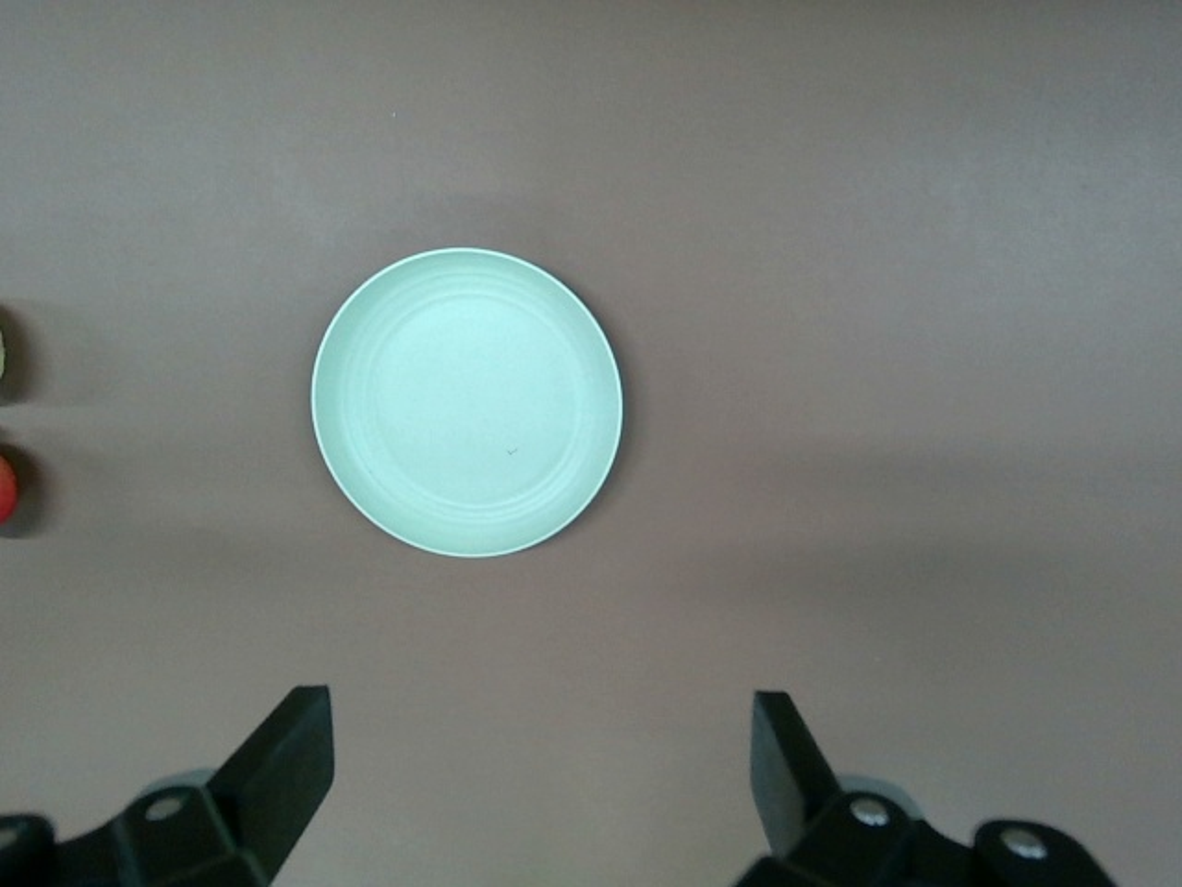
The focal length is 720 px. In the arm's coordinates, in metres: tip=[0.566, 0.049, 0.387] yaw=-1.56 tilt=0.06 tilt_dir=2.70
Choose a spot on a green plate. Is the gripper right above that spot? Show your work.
Green plate: pixel (470, 403)
Where the gripper would land: (589, 441)
Offset right in the image ~ -0.090 m
Offset up in the image ~ 0.028 m
Image right, in the arm's axes = (cos(yaw), sin(yaw)) = (cos(-1.56), sin(-1.56)) = (0.011, -1.000)
Image up, in the arm's axes = (-sin(yaw), cos(yaw)) = (1.000, 0.011)
Move = offset right * image right + offset up * image up = -0.090 * (0.011, -1.000) + 0.028 * (1.000, 0.011) = (0.027, 0.090) m
Goal = tip + move = (0.566, 0.049) + (0.027, 0.090) = (0.593, 0.139) m
Distance to move = sqrt(0.027**2 + 0.090**2) = 0.094 m
Lined up (within 0.02 m)? 0.094 >= 0.02, so no
